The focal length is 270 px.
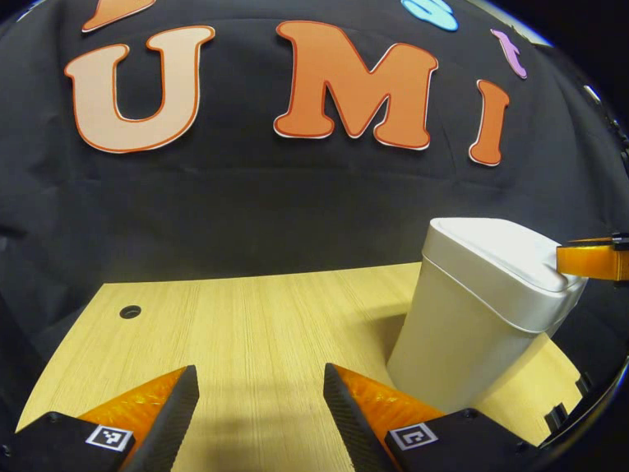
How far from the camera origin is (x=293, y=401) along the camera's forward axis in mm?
327

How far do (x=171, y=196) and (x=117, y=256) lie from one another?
0.221 m

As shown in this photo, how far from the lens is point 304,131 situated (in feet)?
1.563

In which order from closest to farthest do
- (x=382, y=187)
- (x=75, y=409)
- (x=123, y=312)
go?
(x=75, y=409) < (x=123, y=312) < (x=382, y=187)

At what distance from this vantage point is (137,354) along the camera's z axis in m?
0.346

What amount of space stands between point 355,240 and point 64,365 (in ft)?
2.353

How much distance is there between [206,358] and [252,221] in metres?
0.326

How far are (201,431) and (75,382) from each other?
25.0cm

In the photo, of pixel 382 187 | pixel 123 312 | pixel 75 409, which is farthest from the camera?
pixel 382 187

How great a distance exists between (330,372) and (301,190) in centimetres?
45.7

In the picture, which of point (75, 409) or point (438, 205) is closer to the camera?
point (75, 409)

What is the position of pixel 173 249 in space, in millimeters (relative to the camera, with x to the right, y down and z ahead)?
(-310, 30, 518)

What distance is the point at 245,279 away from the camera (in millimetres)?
613

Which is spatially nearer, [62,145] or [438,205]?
[62,145]

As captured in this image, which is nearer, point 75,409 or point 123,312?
point 75,409

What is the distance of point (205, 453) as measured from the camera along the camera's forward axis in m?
0.208

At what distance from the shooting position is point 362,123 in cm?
49.9

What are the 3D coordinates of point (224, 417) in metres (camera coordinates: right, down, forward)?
(-0.114, 0.294, 0.275)

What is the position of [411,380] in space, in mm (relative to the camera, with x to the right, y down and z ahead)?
(169, 249, 340)

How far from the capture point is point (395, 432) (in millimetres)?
66

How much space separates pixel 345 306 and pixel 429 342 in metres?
0.277

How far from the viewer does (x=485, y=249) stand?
24.1 centimetres

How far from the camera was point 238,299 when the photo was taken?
21.47 inches
